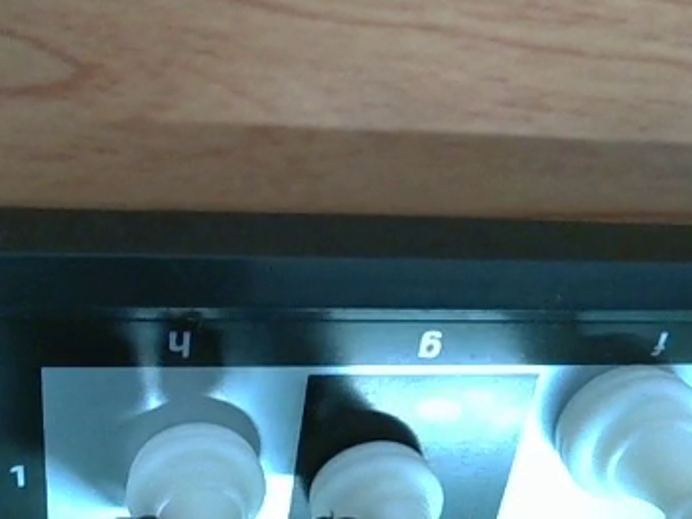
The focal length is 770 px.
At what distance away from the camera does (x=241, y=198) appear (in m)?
0.10

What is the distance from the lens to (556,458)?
11.3cm

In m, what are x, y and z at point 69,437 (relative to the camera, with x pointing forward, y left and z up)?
(0.092, 0.034, -0.022)

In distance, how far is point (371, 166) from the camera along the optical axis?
10.5cm

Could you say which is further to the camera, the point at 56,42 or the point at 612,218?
the point at 612,218

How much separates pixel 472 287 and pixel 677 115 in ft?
0.14

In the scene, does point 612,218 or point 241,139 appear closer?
point 241,139

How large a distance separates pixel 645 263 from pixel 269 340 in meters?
0.05

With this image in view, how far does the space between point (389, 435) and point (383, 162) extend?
1.43 inches

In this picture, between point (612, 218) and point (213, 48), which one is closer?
point (213, 48)

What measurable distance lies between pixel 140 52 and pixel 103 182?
17mm

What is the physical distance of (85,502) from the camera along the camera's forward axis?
3.80 inches

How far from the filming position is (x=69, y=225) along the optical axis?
91mm

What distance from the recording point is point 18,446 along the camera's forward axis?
91 mm

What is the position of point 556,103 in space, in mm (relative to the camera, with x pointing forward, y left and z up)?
(109, -28, 21)

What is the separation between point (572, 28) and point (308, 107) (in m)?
0.04

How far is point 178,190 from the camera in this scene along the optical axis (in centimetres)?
9.9

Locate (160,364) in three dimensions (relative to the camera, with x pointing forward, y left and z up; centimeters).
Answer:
(9.1, 2.2, -1.3)

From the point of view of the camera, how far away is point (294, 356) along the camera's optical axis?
0.10 meters

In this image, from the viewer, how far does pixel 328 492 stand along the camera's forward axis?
3.95 inches

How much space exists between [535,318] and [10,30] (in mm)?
73
